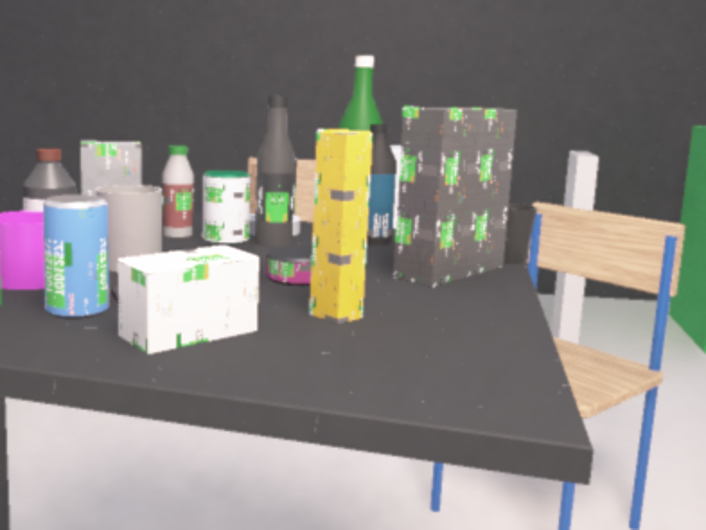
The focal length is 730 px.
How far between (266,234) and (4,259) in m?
0.416

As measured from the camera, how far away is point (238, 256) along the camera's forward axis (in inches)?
28.39

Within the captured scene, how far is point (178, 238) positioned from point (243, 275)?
0.484 metres

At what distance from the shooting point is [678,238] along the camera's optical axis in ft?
6.416

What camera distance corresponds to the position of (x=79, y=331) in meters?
0.704

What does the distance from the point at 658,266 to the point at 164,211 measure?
1.378 meters

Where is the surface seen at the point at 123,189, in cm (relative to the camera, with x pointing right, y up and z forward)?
(-32.0, 10.5, 98.9)

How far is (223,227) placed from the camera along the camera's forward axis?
111.9 centimetres

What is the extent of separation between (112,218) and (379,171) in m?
0.436

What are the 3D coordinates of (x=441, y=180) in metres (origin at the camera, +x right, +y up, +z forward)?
(0.108, 0.106, 0.922)

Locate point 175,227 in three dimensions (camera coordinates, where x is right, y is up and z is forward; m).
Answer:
(-0.289, 0.061, 1.166)

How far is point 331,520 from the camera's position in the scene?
6.748 ft

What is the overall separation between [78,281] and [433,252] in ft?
1.438

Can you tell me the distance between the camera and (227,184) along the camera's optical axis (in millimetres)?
1104

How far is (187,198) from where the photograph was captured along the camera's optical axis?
1.165m

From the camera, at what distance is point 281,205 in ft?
3.683

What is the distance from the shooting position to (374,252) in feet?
3.729
